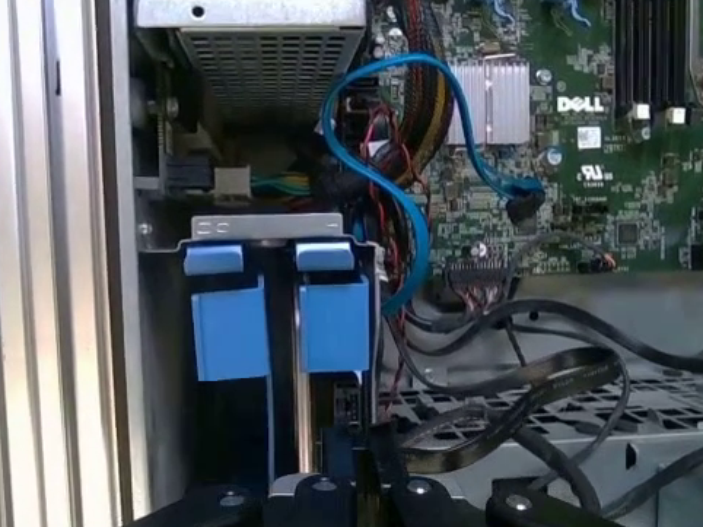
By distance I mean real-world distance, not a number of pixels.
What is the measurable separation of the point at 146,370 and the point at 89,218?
0.174 metres

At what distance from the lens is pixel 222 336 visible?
6.55 inches

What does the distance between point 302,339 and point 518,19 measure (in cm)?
23.3

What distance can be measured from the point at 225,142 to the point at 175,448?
0.151 m

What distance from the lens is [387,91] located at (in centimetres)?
29.8

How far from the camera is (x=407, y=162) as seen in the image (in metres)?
0.251

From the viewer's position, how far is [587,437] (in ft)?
0.824

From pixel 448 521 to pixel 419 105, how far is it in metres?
0.190

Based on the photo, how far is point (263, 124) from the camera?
288 mm

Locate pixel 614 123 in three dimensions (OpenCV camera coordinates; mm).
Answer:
(144, -77, 327)

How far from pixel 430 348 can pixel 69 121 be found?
232 mm

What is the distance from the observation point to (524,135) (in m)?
0.313

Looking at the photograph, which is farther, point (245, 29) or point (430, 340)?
point (430, 340)

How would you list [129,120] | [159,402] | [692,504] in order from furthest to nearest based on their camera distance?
[692,504] → [159,402] → [129,120]

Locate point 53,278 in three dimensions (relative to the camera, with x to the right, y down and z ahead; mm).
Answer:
(-161, 8, 300)

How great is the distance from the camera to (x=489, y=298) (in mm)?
315

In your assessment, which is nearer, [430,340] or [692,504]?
[692,504]

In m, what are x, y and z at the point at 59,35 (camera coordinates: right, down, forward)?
(-0.156, -0.122, 0.297)

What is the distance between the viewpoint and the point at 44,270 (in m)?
0.299

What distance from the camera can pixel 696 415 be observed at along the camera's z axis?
0.275 metres

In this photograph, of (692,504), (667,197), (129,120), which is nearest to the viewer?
(129,120)

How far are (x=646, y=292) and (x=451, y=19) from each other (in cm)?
19.3
